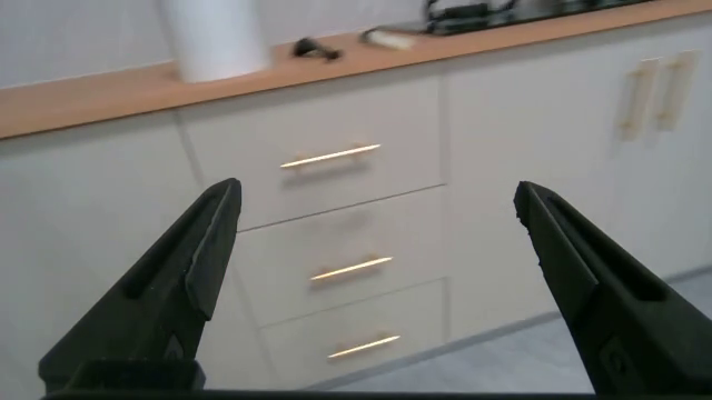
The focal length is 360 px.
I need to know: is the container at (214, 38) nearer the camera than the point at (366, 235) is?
Yep.
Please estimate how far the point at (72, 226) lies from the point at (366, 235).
46.4 cm.
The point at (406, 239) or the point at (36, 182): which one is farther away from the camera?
The point at (406, 239).
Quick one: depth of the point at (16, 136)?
46.0 cm.
